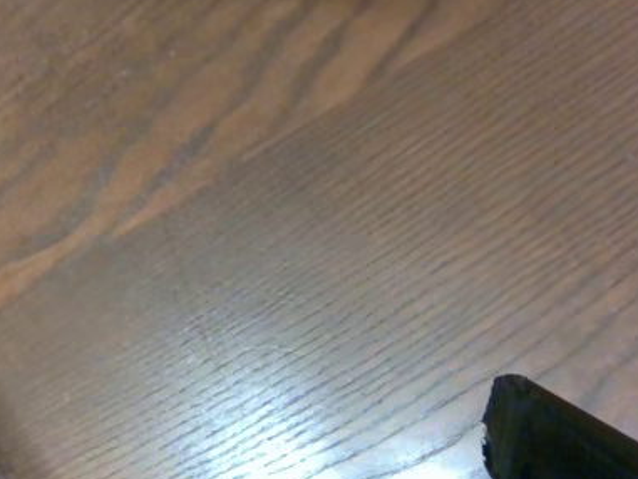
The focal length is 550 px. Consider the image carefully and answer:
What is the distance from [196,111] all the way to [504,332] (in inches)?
6.83

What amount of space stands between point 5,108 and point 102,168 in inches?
2.27

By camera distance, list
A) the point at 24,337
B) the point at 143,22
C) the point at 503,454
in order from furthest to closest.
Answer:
the point at 24,337
the point at 143,22
the point at 503,454

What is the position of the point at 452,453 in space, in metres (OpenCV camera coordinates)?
(0.061, 0.100, 0.273)

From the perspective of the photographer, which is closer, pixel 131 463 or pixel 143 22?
pixel 143 22

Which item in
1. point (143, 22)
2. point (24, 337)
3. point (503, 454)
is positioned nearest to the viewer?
point (503, 454)

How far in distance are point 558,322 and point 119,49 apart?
237 mm

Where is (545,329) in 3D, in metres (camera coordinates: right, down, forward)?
(0.099, 0.040, 0.266)

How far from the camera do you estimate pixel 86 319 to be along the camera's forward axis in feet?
0.849

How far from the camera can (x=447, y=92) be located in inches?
9.81

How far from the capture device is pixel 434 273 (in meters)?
0.261

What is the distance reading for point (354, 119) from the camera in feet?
0.818

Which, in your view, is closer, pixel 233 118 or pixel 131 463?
pixel 233 118

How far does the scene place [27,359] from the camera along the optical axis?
26.1 centimetres

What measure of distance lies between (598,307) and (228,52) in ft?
0.660

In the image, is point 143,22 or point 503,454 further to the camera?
point 143,22

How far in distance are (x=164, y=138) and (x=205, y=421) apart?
14.0cm

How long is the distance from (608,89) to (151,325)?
23.1cm

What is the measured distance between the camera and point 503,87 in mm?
250

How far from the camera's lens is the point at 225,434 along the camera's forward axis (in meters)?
0.269

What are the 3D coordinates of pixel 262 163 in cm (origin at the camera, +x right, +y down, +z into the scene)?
(-2.7, -3.5, 25.1)

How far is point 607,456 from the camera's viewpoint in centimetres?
7.5

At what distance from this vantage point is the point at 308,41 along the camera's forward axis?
0.799 ft
